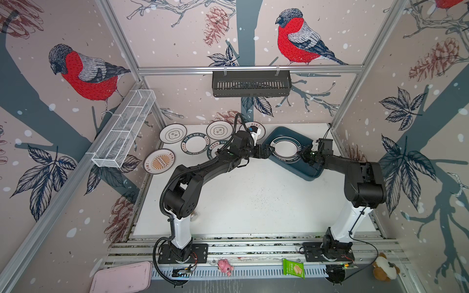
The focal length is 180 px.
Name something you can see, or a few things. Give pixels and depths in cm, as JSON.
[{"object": "brown white plush dog", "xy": [383, 270], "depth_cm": 68.4}, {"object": "pink tray lid", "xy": [130, 277], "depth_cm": 67.7}, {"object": "pink plush toy", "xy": [223, 266], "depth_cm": 69.3}, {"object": "black hanging wire basket", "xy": [224, 84], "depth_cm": 95.3}, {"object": "aluminium base rail", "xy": [247, 256], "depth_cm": 74.1}, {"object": "green snack packet", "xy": [297, 269], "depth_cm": 69.5}]
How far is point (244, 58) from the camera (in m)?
0.934
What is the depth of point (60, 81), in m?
0.574
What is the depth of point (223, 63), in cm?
94.9
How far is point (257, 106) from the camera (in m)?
1.160
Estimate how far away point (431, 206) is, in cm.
61.7
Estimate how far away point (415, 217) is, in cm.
67.5
